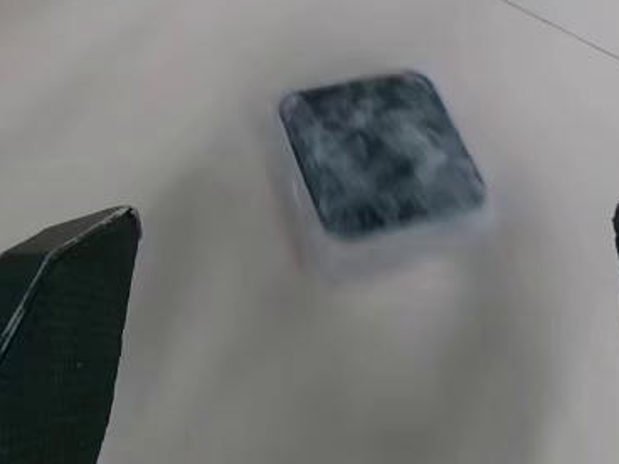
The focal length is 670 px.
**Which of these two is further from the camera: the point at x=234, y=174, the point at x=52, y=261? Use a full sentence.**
Seen from the camera, of the point at x=234, y=174 and the point at x=52, y=261 the further one is the point at x=234, y=174.

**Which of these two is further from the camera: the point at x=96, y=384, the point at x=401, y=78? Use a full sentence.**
Seen from the camera, of the point at x=96, y=384 and the point at x=401, y=78 the further one is the point at x=401, y=78.

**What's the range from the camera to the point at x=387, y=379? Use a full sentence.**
The point at x=387, y=379 is at a depth of 14.5cm.

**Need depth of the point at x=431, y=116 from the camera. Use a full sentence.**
Seen from the camera, the point at x=431, y=116 lies at a depth of 15.1cm.

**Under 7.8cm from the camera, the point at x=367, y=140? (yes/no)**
no

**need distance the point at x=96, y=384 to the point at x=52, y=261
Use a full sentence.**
The Euclidean distance from the point at x=96, y=384 to the point at x=52, y=261 measures 1.9cm.

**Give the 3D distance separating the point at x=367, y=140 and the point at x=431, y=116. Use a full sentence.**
The distance separating the point at x=367, y=140 and the point at x=431, y=116 is roughly 1.7cm.

